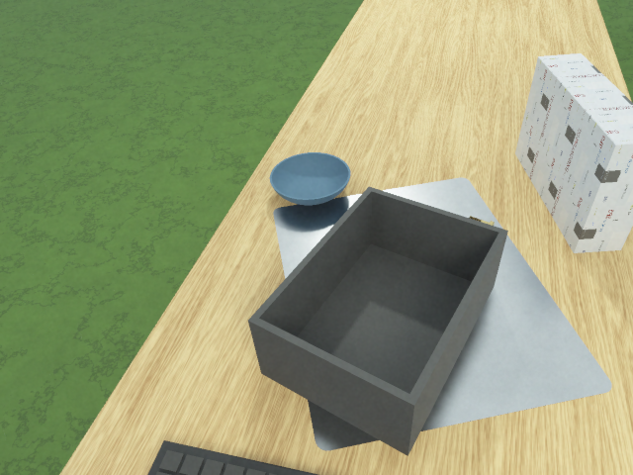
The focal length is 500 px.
Question: Can you tell how far the bin at pixel (380, 313) is from the camera?
Answer: 55.5cm from the camera.

Question: Tell me how far into the scene the box at pixel (580, 151) sits, measured from the camera.
Answer: Approximately 57.5cm.

Question: What's the depth to the bowl at pixel (310, 178)?
Answer: About 75.1cm.

Question: Does the spot at (531, 167) lie farther from the camera than the spot at (89, 91)?
Answer: Nope.

